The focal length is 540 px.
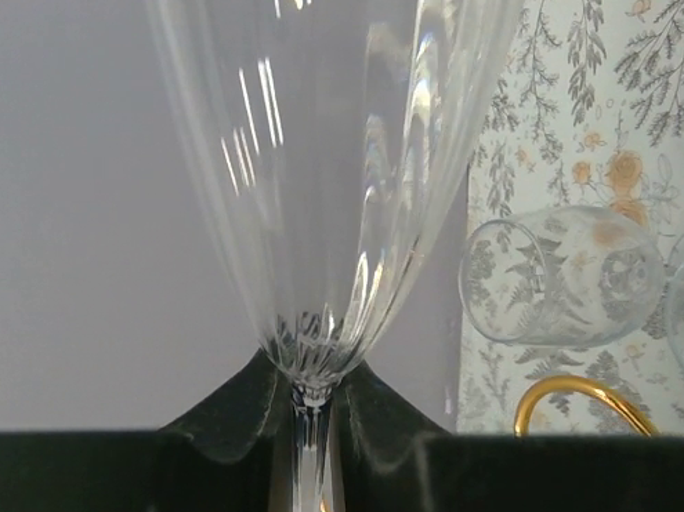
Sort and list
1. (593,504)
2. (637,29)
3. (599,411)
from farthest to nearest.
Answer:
1. (599,411)
2. (637,29)
3. (593,504)

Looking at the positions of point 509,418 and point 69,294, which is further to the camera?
point 509,418

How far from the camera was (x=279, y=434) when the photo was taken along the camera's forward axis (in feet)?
0.276

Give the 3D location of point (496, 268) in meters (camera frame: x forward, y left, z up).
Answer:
(0.549, -0.155, -0.013)

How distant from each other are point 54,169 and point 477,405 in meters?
0.464

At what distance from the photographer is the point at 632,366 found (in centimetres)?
42.1

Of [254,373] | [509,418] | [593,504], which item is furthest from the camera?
[509,418]

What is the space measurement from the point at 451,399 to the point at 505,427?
8.4 cm

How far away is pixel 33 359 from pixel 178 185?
187 millimetres

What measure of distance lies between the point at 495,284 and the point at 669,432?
20.3 centimetres

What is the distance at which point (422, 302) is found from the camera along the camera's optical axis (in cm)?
59.4

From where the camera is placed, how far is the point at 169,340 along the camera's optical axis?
0.474 metres

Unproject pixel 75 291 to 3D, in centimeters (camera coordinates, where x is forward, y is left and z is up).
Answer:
(43.7, 22.1, -3.0)

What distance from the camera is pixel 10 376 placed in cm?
41.8

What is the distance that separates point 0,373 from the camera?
415 millimetres

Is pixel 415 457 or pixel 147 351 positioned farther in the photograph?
pixel 147 351

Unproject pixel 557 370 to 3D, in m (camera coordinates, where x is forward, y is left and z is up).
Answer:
(0.483, -0.191, -0.102)

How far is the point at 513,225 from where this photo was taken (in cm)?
53.0

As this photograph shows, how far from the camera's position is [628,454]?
0.033 meters

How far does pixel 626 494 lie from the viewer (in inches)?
1.25

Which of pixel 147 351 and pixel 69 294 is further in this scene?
pixel 147 351

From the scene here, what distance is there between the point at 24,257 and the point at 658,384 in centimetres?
49.5

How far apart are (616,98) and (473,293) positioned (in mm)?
232
